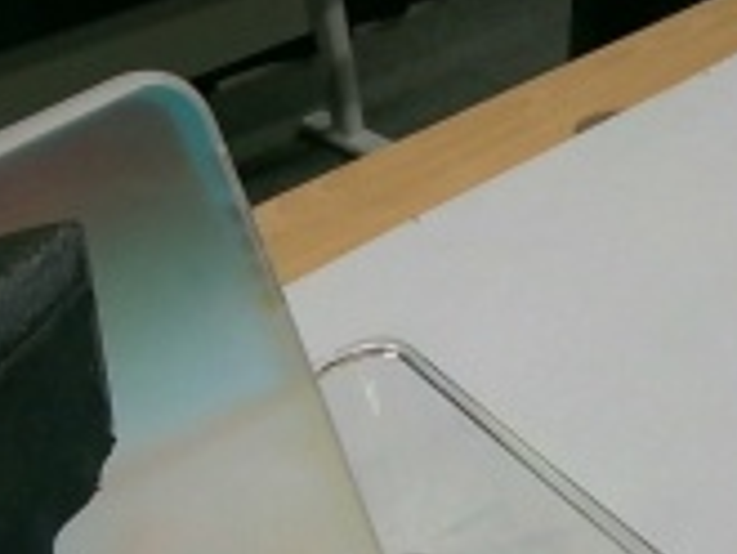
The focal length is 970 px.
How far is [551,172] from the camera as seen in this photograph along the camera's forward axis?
437mm

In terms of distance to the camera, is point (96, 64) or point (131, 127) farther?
point (96, 64)

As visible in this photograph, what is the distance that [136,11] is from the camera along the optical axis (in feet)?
5.521

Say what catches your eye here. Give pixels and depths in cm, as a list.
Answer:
- phone [167, 444]: 18.8 cm

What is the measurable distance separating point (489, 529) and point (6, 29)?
5.350 feet

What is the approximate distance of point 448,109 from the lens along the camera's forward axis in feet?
6.583

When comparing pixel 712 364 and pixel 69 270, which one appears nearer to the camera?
pixel 69 270

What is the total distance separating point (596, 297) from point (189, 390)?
7.94 inches

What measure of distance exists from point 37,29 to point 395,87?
750 millimetres

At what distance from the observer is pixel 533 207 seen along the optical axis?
0.412 m

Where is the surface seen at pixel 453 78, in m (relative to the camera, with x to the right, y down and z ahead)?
(0.192, -0.436, 2.142)

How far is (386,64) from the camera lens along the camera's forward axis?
225.2 cm

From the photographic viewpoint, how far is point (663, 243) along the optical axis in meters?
0.376

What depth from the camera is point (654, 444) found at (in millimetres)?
286

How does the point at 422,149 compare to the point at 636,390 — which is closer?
the point at 636,390

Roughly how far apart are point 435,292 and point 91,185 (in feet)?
0.696

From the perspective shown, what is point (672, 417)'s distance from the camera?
0.295 meters

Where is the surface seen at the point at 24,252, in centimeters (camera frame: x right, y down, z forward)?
(-3.0, -0.2, 9.0)
